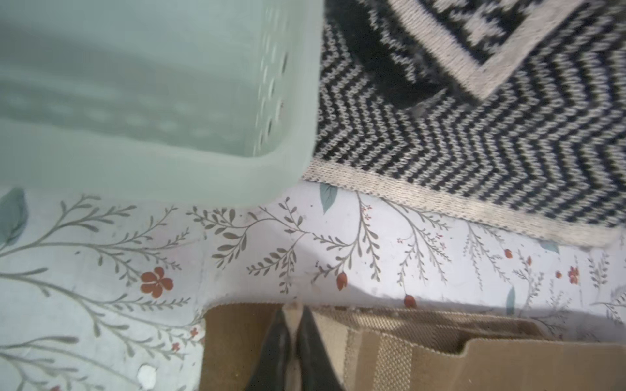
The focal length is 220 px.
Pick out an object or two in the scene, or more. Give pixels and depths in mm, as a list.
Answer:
- mint-green basket (169, 176): 46 mm

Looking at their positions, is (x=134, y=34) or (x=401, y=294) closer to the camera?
(x=134, y=34)

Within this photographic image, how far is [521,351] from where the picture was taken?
14.7 centimetres

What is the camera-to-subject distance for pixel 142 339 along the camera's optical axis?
109 millimetres

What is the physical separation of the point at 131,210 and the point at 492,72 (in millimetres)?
213

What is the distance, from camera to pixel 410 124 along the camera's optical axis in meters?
0.141

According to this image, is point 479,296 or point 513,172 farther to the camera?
point 479,296

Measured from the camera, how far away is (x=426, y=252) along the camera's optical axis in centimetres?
15.7

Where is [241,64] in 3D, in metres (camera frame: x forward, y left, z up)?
(0.134, 0.034, 0.074)

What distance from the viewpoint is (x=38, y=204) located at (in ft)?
0.340

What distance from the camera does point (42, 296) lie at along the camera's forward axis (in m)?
0.100

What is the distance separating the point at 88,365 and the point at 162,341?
0.031 m

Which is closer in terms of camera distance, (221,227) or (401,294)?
(221,227)

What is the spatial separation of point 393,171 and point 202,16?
14.8 centimetres

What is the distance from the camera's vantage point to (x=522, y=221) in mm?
140

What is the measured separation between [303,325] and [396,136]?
0.119 metres

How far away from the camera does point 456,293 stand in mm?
160

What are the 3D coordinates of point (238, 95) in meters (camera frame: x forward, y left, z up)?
(0.131, 0.035, 0.055)
